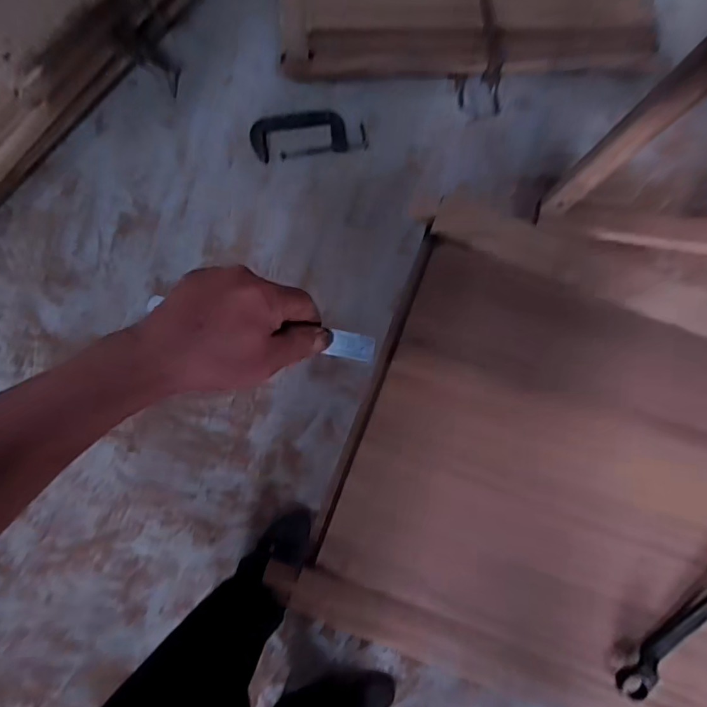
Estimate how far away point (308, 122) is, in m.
1.158
